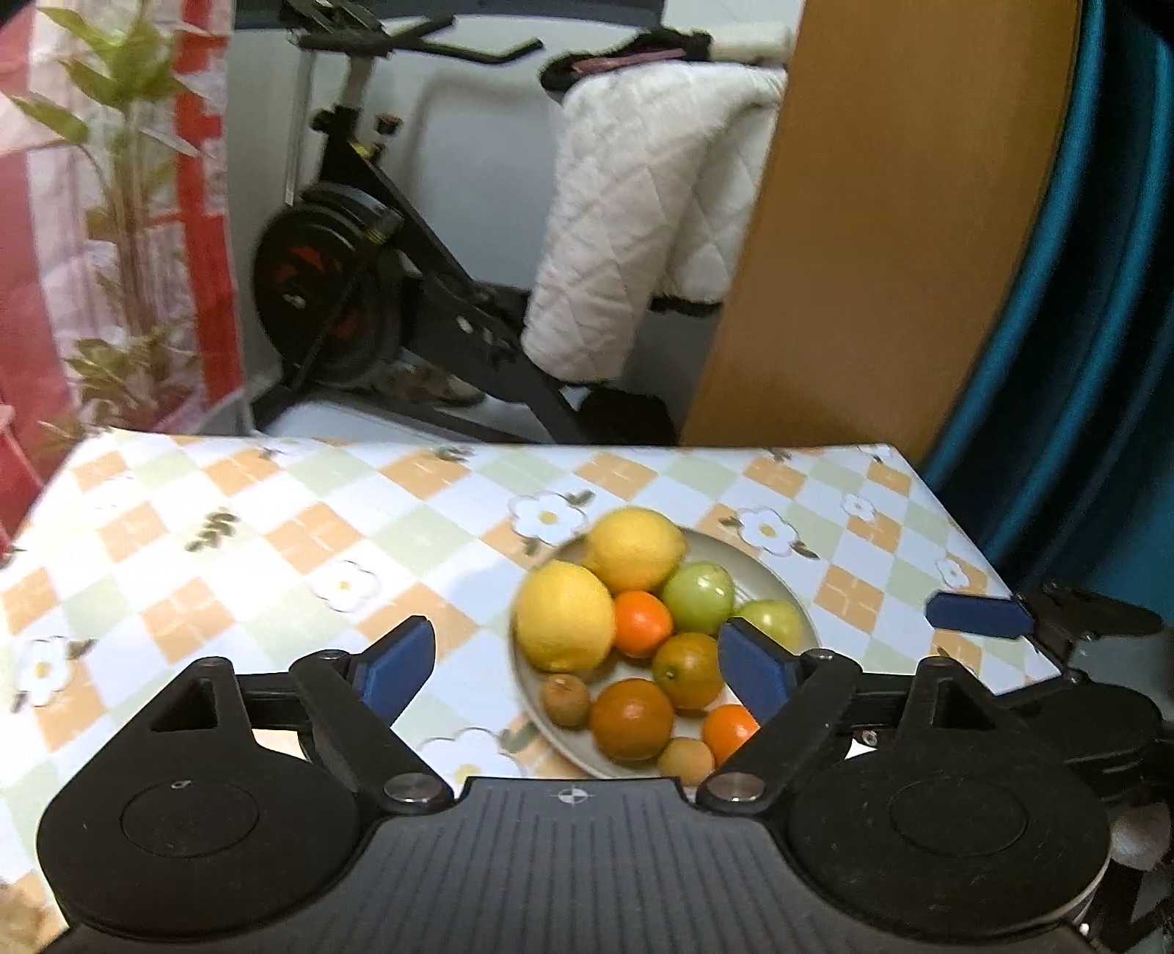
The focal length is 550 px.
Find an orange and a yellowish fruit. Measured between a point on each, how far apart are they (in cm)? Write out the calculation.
Orange: pixel (642, 617), depth ≈ 30.7 cm
Yellowish fruit: pixel (564, 617), depth ≈ 28.0 cm
Difference across the image ≈ 4.4 cm
Depth difference = 30.7 - 28.0 = 2.7 cm
Distance = √(difference across the image² + depth difference²) = √(4.4² + 2.7²) = 5.2 cm
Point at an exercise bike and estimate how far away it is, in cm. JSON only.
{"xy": [356, 282], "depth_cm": 103.7}
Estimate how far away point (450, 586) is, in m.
0.350
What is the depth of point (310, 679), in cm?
8.6
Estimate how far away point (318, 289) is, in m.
1.073
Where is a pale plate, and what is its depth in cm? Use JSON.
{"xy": [756, 581], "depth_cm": 36.5}
